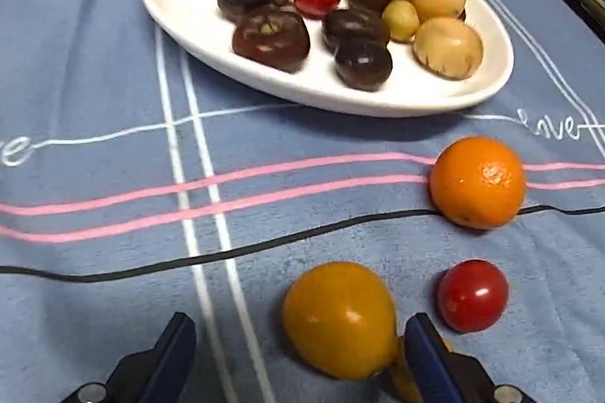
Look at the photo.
Suppose the orange fruit at x=476, y=179 is pushed on its right side, camera view. Does it slide toward the smooth round yellow-orange fruit at x=338, y=308?
Answer: Yes.
To shift a digital zoom from framing the orange fruit at x=476, y=179 to framing the smooth round yellow-orange fruit at x=338, y=308, which horizontal direction must the view pan in the image, left or right?
Answer: Left.
If the robot collected items in top-down order as shown in the photo, which of the orange fruit at x=476, y=179 or the smooth round yellow-orange fruit at x=338, y=308 would be collected later?
Answer: The smooth round yellow-orange fruit.
